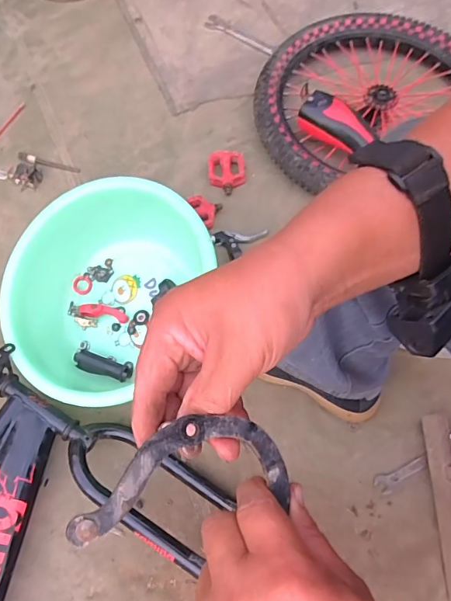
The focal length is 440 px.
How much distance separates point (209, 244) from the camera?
0.650 m

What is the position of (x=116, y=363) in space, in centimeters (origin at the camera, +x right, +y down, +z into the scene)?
(-19.2, 11.3, 74.0)

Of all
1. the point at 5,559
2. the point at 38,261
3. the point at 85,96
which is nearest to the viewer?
the point at 5,559

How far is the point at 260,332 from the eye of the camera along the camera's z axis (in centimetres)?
22.6

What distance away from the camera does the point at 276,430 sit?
2.377 ft

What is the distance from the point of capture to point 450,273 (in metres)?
0.273

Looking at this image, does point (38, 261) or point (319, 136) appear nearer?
point (38, 261)

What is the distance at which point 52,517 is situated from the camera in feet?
2.057

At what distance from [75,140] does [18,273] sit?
0.419 meters

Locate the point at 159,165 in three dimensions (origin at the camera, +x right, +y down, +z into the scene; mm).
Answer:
(-152, -285, 1005)

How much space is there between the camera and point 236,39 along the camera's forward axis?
1.157m

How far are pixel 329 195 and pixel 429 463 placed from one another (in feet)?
1.990

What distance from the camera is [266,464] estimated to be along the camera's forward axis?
0.234m

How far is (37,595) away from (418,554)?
1.893 feet

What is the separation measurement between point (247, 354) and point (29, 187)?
0.860 m

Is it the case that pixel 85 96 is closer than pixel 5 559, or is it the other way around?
pixel 5 559

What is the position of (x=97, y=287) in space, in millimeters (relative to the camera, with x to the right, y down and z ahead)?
(-240, -19, 800)

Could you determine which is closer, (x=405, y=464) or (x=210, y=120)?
(x=405, y=464)

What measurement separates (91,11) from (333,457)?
1.232 m

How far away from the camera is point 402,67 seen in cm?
107.9

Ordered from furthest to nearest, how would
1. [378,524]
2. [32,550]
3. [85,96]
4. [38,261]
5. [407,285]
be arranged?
[85,96] > [38,261] > [378,524] > [32,550] > [407,285]

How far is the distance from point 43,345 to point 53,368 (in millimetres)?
50

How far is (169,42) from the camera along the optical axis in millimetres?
1174
